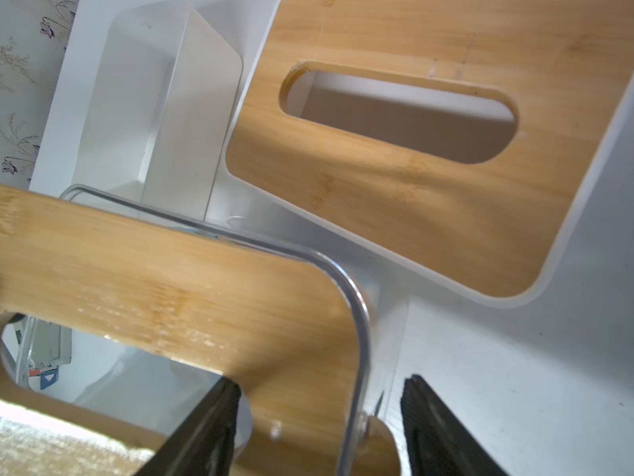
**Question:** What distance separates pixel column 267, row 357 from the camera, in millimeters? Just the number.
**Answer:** 84

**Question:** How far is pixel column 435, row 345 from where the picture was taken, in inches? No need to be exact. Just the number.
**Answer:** 6

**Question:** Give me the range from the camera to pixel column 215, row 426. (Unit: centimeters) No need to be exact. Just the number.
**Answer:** 8

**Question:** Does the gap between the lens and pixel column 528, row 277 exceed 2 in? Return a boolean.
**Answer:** True

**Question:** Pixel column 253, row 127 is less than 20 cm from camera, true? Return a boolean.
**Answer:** True

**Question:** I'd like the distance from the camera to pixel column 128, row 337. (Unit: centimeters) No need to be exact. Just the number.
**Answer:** 9

